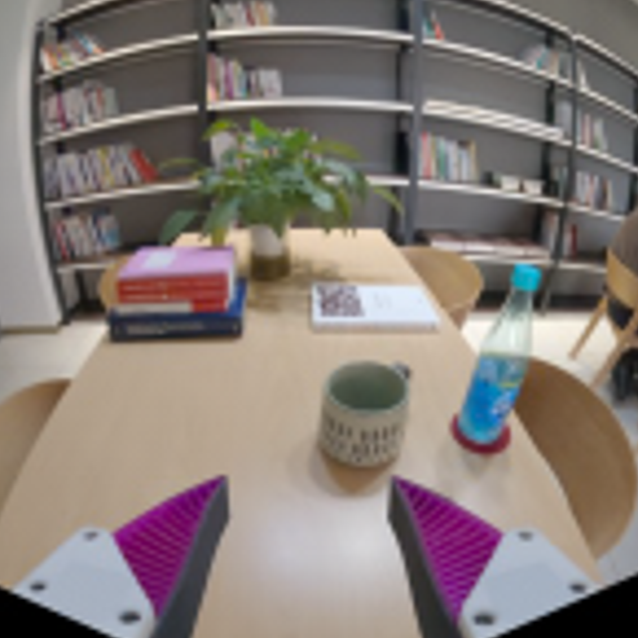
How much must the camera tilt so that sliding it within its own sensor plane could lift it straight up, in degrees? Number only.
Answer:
29
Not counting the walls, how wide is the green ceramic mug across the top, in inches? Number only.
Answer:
3.5
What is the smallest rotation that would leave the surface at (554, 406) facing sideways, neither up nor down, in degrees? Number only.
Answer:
18
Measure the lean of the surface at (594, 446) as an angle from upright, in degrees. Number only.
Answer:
27
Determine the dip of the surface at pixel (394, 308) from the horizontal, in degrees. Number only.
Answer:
0
